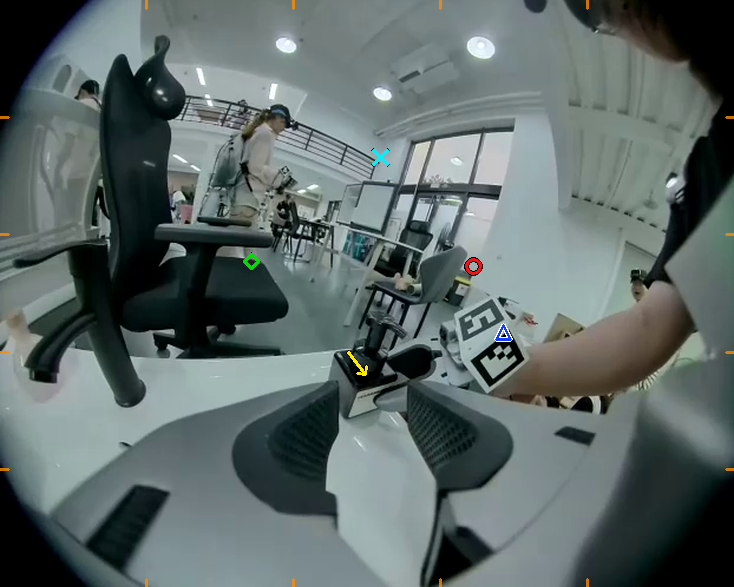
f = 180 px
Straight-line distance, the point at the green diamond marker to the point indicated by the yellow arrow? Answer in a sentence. Measured point to point, the point at the green diamond marker and the point indicated by the yellow arrow are 819 millimeters apart.
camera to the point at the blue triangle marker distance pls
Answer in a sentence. The distance between the camera and the point at the blue triangle marker comes out to 151 millimeters.
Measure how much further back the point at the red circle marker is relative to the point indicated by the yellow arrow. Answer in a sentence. How much farther the point at the red circle marker is than the point indicated by the yellow arrow from the camera: 3159 millimeters.
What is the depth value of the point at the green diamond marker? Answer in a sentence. From the viewpoint of this photo, the point at the green diamond marker is 762 millimeters away.
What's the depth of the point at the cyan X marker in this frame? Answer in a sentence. The camera is separated from the point at the cyan X marker by 5307 millimeters.
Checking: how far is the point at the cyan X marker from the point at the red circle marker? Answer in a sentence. Taking depth into account, the point at the cyan X marker and the point at the red circle marker are 4948 millimeters apart.
